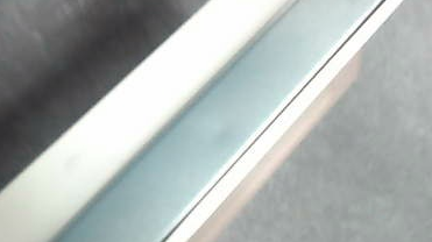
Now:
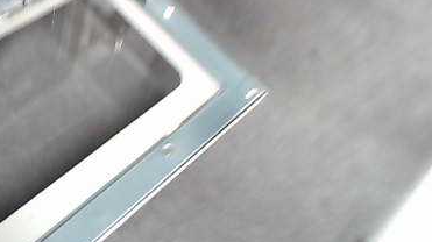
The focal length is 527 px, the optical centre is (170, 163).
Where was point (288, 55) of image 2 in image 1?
out of view
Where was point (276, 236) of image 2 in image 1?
[406, 208]
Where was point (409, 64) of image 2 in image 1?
out of view
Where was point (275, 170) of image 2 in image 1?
[403, 114]
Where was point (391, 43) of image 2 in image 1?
out of view
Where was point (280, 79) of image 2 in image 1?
out of view
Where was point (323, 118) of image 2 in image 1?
out of view
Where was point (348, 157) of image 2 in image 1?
out of view
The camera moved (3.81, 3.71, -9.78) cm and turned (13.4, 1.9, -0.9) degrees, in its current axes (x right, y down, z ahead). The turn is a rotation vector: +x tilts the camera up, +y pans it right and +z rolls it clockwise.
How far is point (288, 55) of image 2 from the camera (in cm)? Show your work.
Same point in image 1: out of view, so can't triangulate
Depth by eye ≈ 43.5 cm
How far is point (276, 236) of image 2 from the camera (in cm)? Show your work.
Same point in image 1: (406, 208)
Lens distortion: small
Without the rotation = (406, 208) rotated by (-13.4, -1.9, 0.9) degrees = (395, 339)
Disparity in x = 395 - 276 = 119 px
Pixels from centre = 395 - 170 = 225 px
Depth = (focal length × move right - pixels from centre × move ahead) / disparity = (527 × 3.81 - 225 × (-9.78)) / 119 = (2007.87 - (-2200.5)) / 119 = 4208.37 / 119 = 35.4 cm
